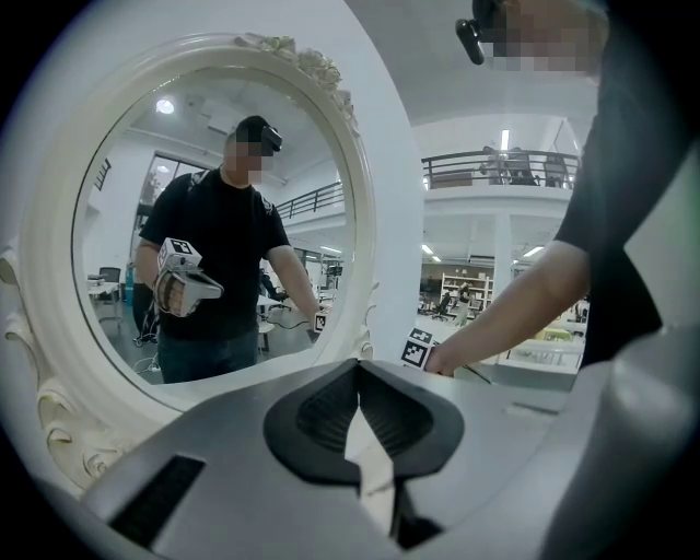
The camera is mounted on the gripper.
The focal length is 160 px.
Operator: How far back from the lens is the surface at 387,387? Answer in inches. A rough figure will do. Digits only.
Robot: 3
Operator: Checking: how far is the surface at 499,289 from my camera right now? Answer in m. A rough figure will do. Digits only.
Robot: 2.00
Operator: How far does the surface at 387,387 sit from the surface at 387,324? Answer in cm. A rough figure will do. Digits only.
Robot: 52
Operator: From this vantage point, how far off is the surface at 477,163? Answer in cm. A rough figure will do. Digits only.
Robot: 227
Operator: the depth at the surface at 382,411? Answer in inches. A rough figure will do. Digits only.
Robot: 3
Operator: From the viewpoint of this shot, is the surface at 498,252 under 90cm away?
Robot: no
